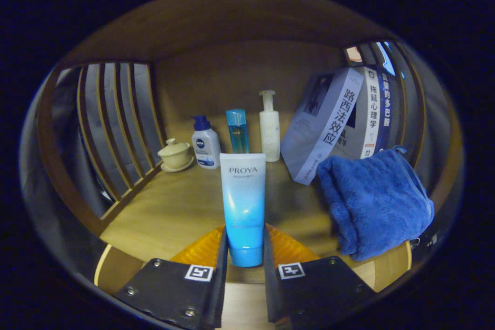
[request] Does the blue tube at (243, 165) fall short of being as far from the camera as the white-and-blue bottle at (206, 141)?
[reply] Yes
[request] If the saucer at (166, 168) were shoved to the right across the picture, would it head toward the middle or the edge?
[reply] The middle
